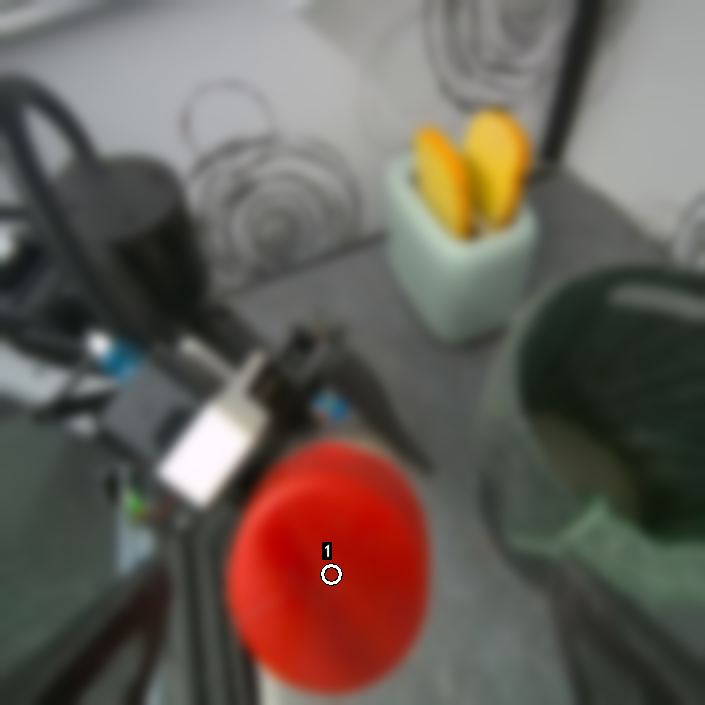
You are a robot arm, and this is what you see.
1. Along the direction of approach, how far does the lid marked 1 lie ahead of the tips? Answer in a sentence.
In the pointing direction, the distance still to close between the jaws and the lid marked 1 is 0.5 centimetres.
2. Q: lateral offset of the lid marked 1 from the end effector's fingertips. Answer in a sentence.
Compared with the fingertips, the lid marked 1 sits off to the side by 0.8 centimetres to the left.
